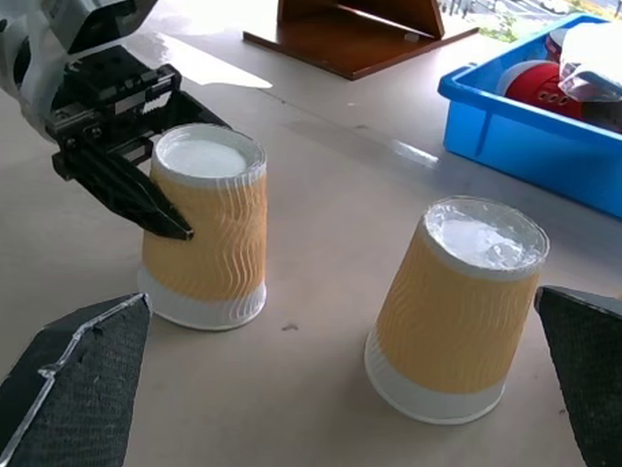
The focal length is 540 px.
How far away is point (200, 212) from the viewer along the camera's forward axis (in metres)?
0.240

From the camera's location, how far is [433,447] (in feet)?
0.768

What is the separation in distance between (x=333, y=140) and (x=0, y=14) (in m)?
0.257

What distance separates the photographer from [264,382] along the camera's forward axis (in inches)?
9.97

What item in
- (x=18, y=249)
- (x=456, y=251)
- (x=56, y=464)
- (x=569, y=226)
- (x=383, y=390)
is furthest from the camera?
(x=569, y=226)

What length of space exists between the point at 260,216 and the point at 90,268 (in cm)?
11.4

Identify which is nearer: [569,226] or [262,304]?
[262,304]

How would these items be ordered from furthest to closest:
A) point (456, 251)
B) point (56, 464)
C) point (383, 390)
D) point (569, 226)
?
point (569, 226)
point (383, 390)
point (456, 251)
point (56, 464)

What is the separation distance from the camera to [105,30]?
0.801 ft

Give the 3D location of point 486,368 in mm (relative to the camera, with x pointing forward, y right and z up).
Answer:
(228, 75, -58)

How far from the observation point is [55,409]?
0.064 metres

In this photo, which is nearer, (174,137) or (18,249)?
(174,137)

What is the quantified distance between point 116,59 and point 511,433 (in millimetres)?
261

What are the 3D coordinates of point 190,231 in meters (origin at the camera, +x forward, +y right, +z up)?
(0.243, -0.055, 0.001)

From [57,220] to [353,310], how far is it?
0.195m

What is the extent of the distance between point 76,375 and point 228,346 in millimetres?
203

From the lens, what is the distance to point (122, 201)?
246mm

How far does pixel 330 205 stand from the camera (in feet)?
1.228

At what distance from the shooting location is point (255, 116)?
47.6 centimetres

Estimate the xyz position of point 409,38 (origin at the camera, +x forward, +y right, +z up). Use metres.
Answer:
(0.659, 0.120, 0.237)

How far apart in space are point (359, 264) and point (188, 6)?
1.766 feet

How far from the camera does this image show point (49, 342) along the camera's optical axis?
2.83 inches

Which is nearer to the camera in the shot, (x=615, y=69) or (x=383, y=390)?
(x=383, y=390)
